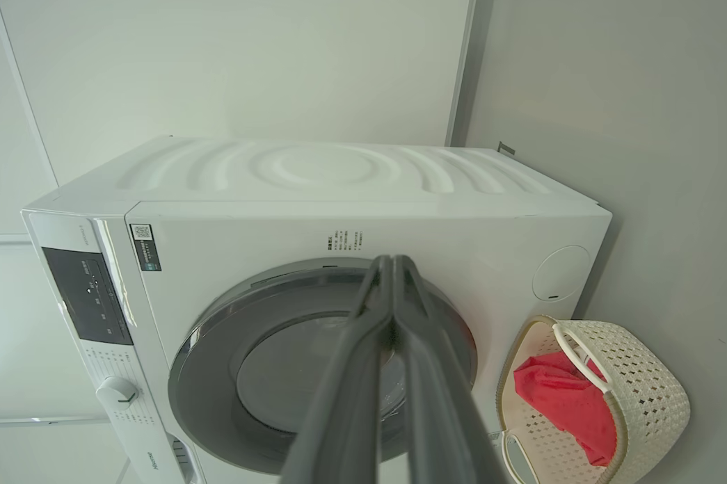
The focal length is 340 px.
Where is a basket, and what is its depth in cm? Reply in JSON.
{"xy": [645, 396], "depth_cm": 38.3}
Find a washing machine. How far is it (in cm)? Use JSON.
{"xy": [209, 243], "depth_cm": 41.6}
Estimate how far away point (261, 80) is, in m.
0.85
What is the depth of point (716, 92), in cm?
37.3
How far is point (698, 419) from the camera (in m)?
0.38
